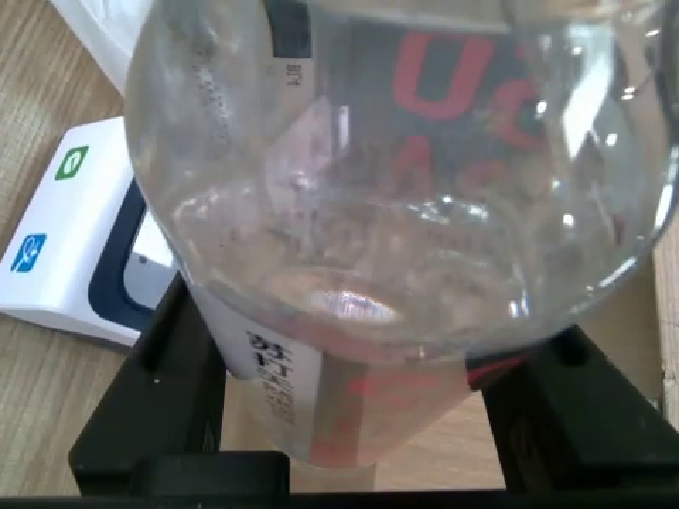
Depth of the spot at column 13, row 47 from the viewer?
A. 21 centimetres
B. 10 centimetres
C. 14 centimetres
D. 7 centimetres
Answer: A
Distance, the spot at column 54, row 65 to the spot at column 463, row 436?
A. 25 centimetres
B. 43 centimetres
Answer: B
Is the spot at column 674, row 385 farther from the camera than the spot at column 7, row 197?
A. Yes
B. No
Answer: A
